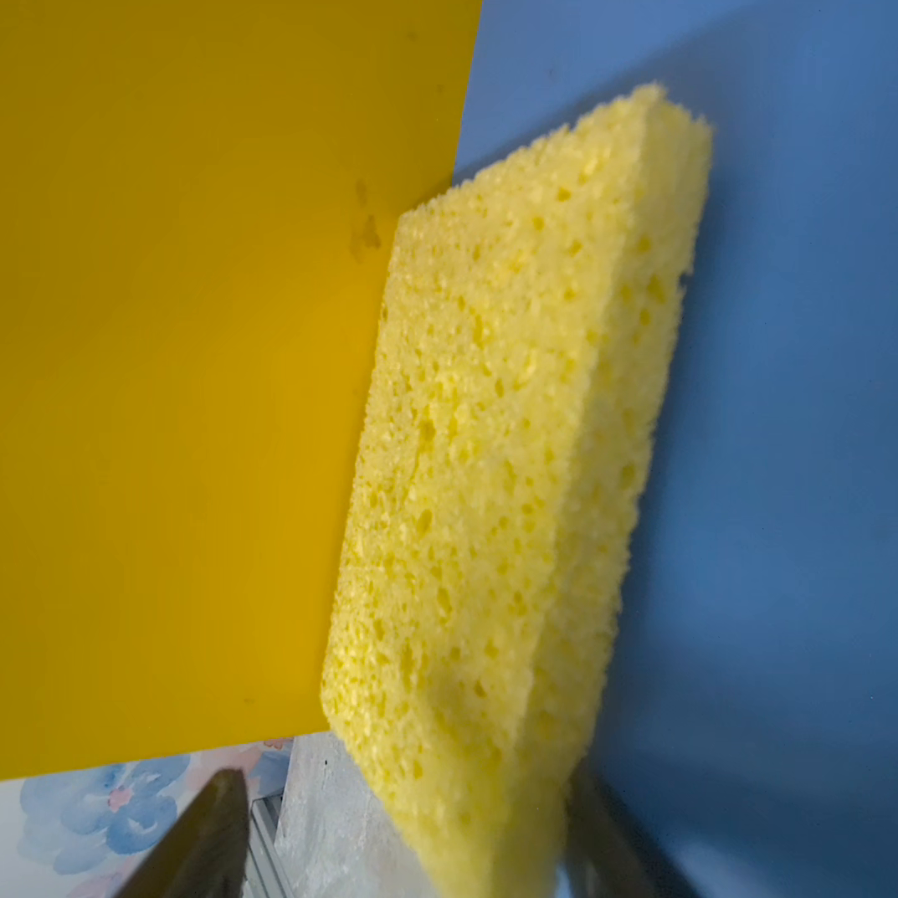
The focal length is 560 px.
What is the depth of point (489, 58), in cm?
13.9
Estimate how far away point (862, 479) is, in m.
0.068
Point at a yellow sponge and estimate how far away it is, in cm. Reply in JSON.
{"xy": [539, 264], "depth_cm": 9.3}
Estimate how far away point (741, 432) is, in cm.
8.1
